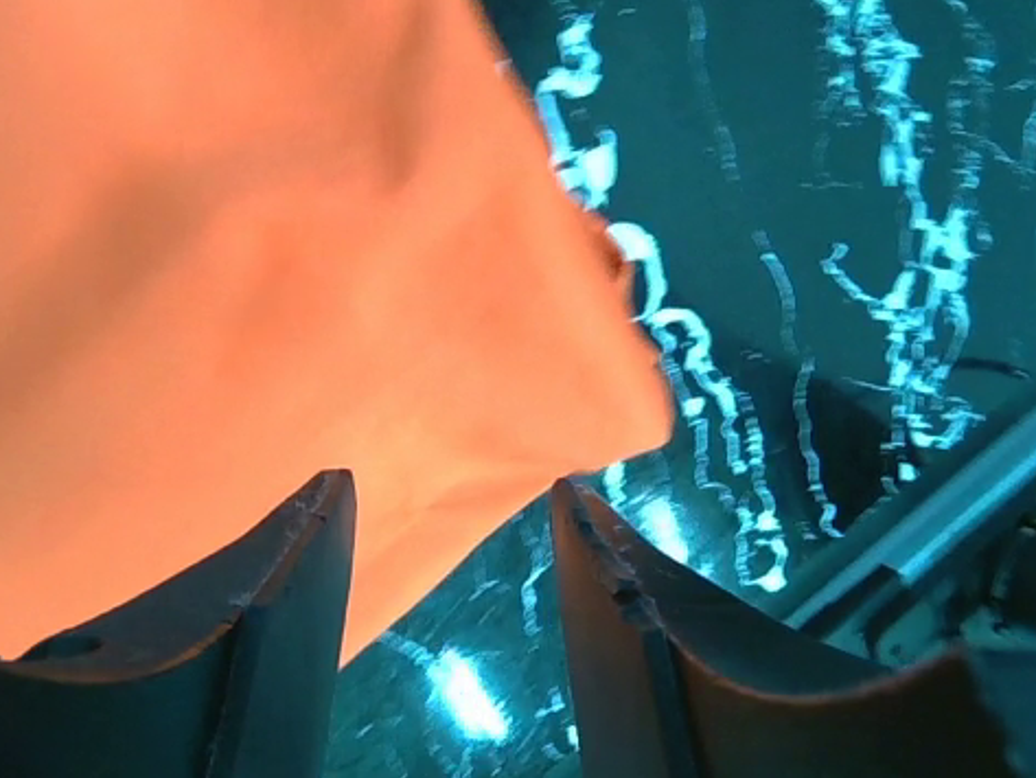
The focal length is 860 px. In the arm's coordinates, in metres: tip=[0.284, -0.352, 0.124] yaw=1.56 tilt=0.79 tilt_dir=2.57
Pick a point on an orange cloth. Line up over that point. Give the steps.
Orange cloth: pixel (165, 213)
Going straight down, the gripper lands at: (303, 397)
Error right in the image ≈ -0.032 m
Error up in the image ≈ 0.047 m
Image right, in the arm's axes = (cos(yaw), sin(yaw)) = (cos(1.56), sin(1.56)) = (0.011, 1.000)
Image up, in the arm's axes = (-sin(yaw), cos(yaw)) = (-1.000, 0.011)
Move = error right × image right + error up × image up = -0.032 × (0.011, 1.000) + 0.047 × (-1.000, 0.011) = (-0.047, -0.031) m
Target = tip + move = (0.284, -0.352) + (-0.047, -0.031) = (0.237, -0.383) m
Length of the move = √((-0.047)² + (-0.031)²) = 0.056 m
Lined up already (within 0.02 m)? 0.056 ≥ 0.02, so no
